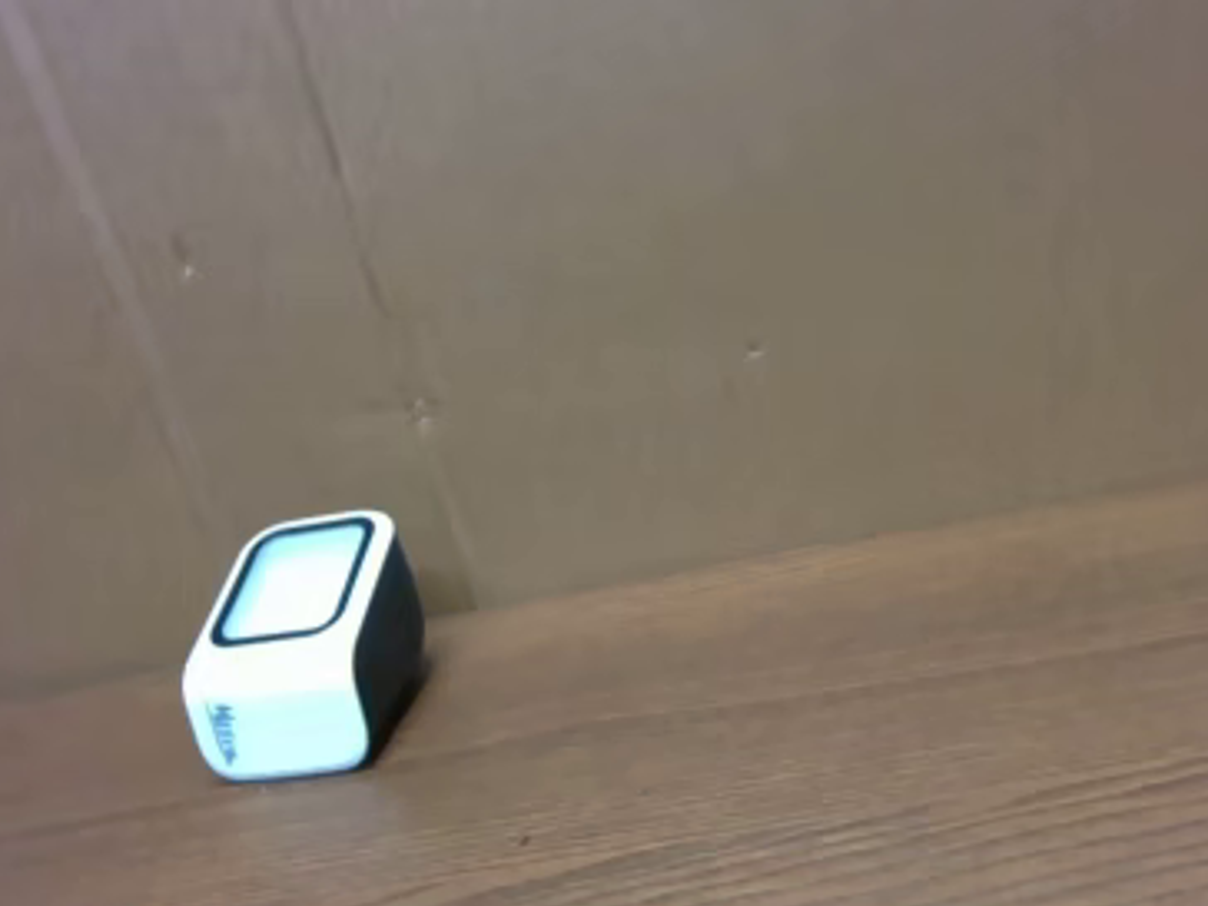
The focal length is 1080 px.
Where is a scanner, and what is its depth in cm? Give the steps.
Pixel: (303, 648)
Opposite edges: (185, 662), (423, 632)
Size in the image = √((423 - 185)² + (662 - 632)²) = 240 px
Real size ≈ 11.5 cm
Depth = focal length · real size / size in the image = 1080 · 11.5 / 240 = 51.8 cm
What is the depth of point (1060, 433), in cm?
60.5
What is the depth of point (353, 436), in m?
0.621
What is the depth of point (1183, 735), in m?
0.410
